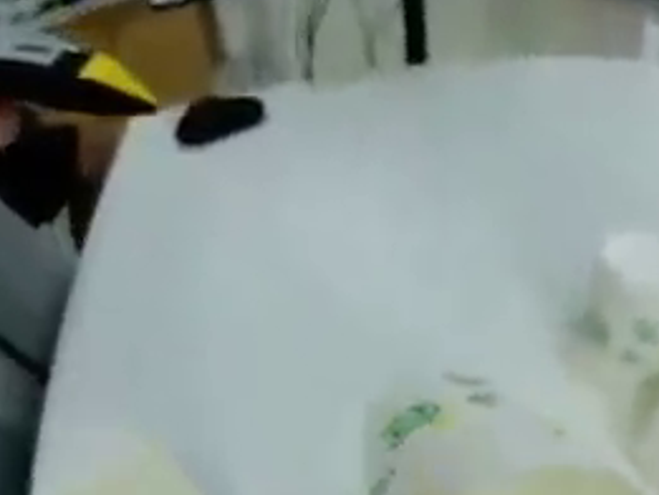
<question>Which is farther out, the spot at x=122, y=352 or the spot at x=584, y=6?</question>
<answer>spot at x=584, y=6</answer>
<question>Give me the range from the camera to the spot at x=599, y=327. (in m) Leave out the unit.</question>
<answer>0.242</answer>
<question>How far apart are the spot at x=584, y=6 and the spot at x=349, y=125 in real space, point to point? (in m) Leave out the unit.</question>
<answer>4.226</answer>
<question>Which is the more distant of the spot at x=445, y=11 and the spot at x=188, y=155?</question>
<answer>spot at x=445, y=11</answer>
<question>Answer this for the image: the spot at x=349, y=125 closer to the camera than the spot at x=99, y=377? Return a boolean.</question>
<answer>false</answer>
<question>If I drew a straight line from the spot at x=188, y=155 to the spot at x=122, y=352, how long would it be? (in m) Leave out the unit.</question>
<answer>0.258</answer>
